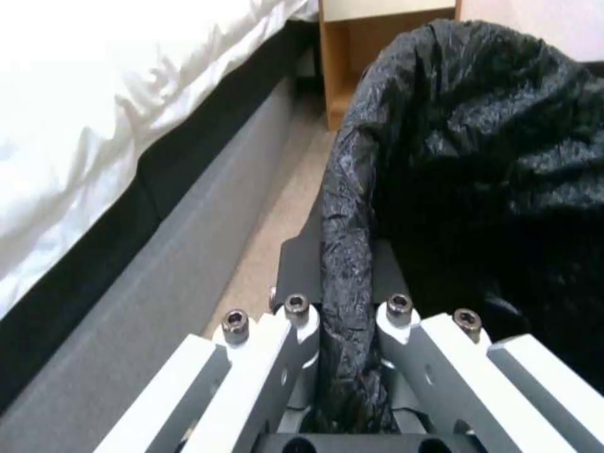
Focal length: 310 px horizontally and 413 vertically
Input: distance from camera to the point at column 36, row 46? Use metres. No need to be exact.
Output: 0.30 metres.
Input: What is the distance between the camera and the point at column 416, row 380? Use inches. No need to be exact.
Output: 3 inches.
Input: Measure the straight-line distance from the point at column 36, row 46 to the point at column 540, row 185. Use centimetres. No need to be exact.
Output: 43 centimetres.
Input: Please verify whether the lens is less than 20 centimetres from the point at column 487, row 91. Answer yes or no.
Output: Yes.
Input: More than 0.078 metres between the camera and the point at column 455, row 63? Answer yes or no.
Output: Yes.
